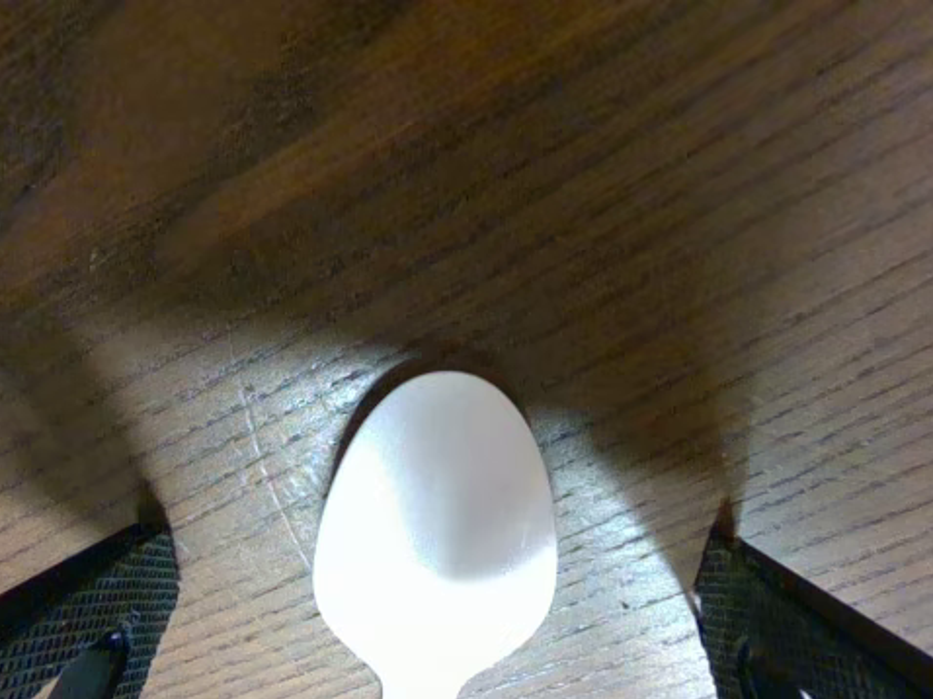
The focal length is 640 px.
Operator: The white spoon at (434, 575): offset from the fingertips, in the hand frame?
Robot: For the tool tip to get to the white spoon at (434, 575), move it 0.0 in right, 0.2 in up and 0.2 in back.
